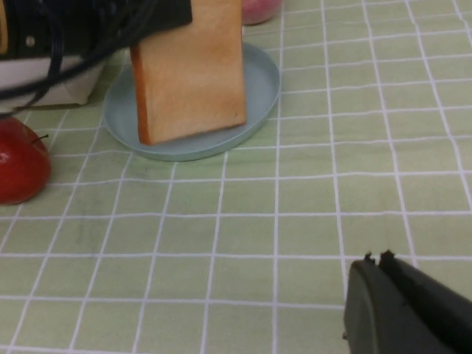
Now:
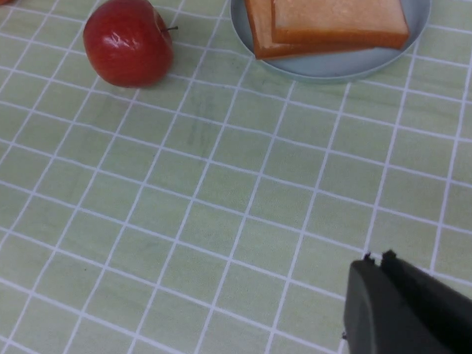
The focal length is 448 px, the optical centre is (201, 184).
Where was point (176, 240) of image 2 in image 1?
[69, 350]
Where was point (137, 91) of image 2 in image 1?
[19, 207]
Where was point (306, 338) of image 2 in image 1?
out of view
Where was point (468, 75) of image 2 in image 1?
[330, 122]
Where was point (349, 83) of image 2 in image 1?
[226, 153]
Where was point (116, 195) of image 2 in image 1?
out of view
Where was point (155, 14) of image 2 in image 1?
[25, 129]
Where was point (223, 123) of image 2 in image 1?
[111, 215]
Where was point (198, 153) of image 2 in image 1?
[88, 251]
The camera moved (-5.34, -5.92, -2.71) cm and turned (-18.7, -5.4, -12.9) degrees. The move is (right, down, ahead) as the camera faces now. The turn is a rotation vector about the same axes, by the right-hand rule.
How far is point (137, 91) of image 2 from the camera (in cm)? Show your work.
Match in image 1: (19, 207)
Lens distortion: small
Corrected for the turn = (19, 207) rotated by (18.7, 5.4, 12.9) degrees = (75, 22)
Disparity in y = 22 - 91 = -69 px
Pixels from centre = 22 - 184 = -162 px
Depth = (focal length · move down - pixels from centre · move ahead) / disparity = (448 · (-5.92) - (-162) · (-2.71)) / (-69) = (-2652.16 - 439.02) / (-69) = -3091.18 / (-69) = 44.8 cm
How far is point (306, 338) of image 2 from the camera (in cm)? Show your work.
Match in image 1: out of view, so can't triangulate
Estimated depth ≈ 33.1 cm
